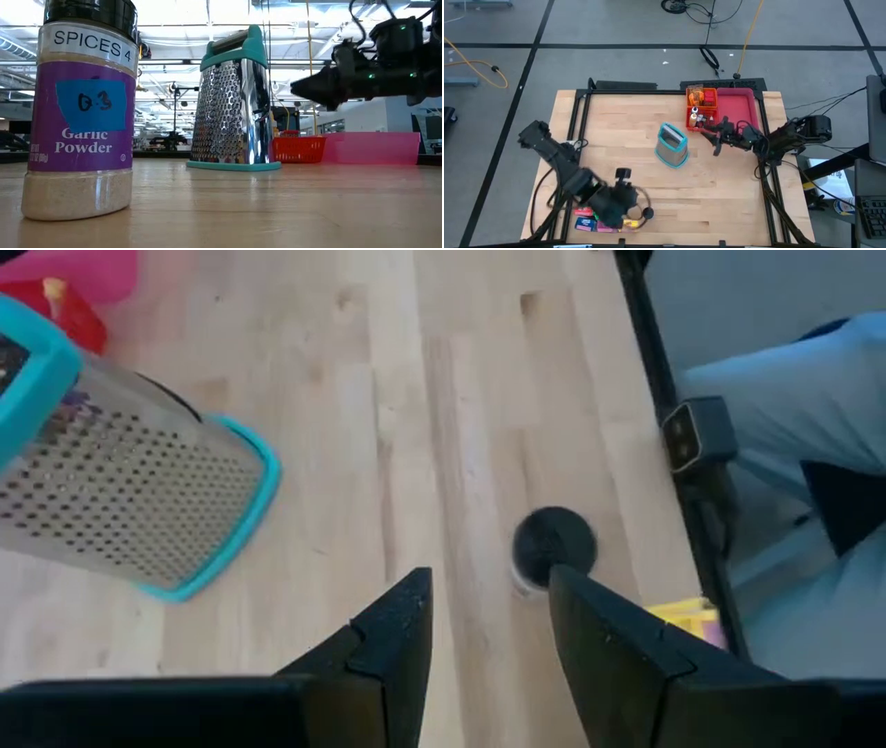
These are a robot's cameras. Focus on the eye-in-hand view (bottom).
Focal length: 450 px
Seen from the wrist camera, the black rail seen at <651, 346> is offset from the fingertips by 164 mm to the right.
The axial distance from the jaws to the black cap seen at <555, 544> is 119 mm.
